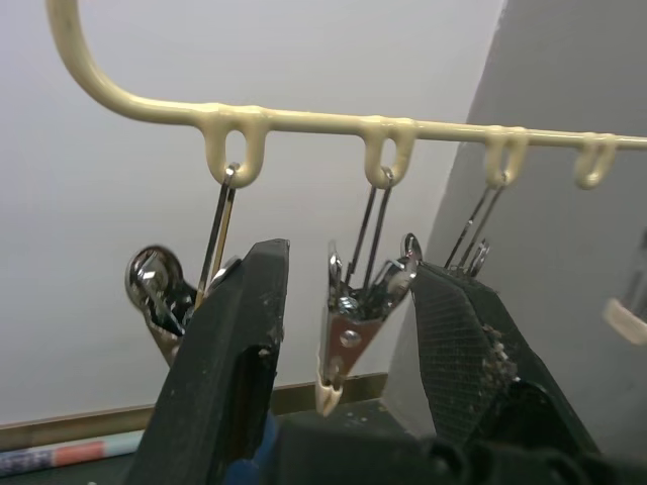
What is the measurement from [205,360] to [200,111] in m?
0.07

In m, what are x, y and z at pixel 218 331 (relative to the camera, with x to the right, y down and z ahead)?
(-0.018, 0.015, 0.066)

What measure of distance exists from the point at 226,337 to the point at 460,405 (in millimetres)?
43

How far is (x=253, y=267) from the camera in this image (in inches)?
3.23

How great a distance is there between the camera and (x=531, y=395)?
0.06m

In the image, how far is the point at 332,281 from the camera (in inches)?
5.55

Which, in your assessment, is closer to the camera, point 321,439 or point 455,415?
point 321,439

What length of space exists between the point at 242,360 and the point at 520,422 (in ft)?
0.15

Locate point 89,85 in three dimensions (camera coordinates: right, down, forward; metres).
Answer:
(-0.067, -0.045, 0.111)

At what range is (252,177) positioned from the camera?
11.3cm

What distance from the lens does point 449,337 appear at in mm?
79

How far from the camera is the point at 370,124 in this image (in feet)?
0.42

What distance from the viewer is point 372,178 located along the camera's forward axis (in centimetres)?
13.3

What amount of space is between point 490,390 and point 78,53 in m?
0.13

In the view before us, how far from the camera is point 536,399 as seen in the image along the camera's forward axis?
6.2cm

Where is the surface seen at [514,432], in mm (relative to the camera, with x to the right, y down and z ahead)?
(31, 32, 64)

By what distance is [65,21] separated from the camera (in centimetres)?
10.1

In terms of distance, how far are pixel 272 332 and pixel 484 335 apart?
0.04 m
